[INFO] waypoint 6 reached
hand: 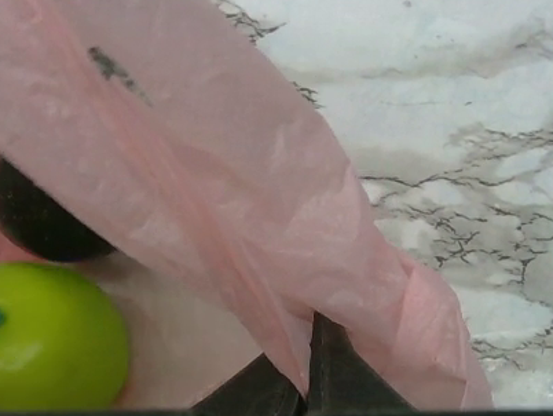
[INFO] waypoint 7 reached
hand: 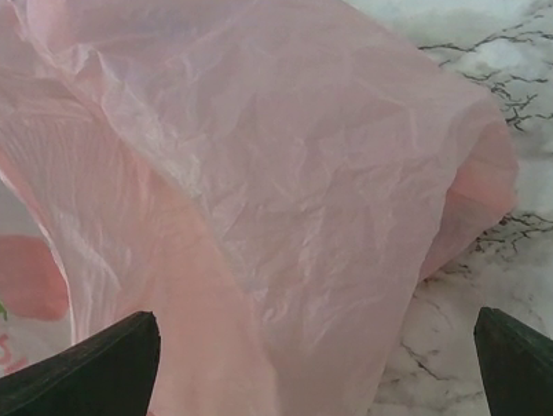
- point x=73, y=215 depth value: 20.5 cm
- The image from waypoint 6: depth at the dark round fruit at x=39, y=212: 20.3 cm
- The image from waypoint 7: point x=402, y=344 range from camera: 26.4 cm
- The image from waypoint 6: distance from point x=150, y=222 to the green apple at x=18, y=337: 7.5 cm
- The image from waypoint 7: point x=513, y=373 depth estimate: 10.9 cm
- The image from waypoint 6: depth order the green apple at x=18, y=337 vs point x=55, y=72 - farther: the green apple at x=18, y=337
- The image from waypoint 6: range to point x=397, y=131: 28.7 cm
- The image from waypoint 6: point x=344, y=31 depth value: 31.2 cm
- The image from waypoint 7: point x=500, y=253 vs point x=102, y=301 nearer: point x=102, y=301
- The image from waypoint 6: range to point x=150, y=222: 14.4 cm
